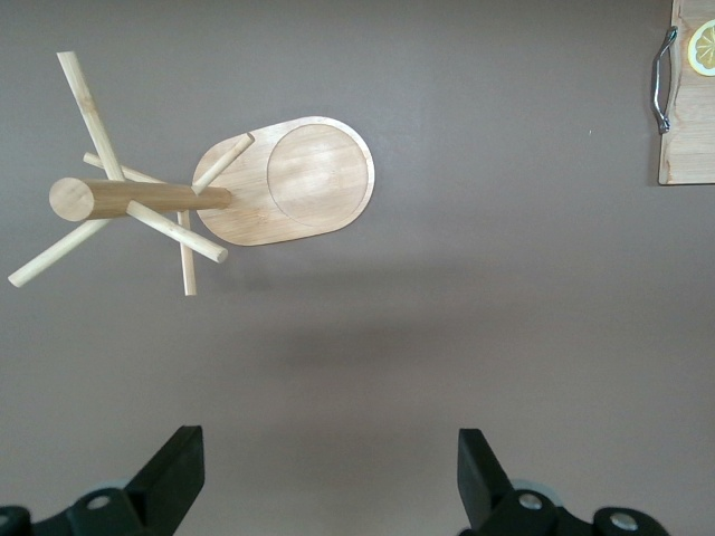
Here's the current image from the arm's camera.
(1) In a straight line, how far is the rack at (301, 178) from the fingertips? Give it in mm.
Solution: 391mm
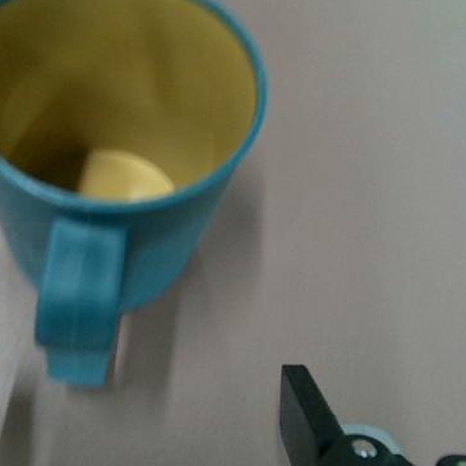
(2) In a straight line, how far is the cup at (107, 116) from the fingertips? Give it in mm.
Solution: 100mm
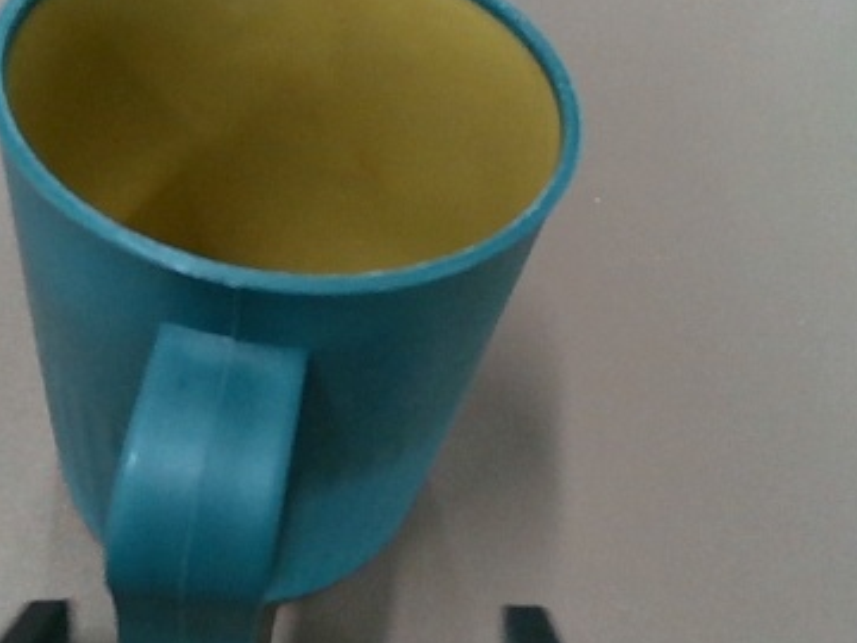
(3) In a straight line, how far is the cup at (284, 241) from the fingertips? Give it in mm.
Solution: 82mm
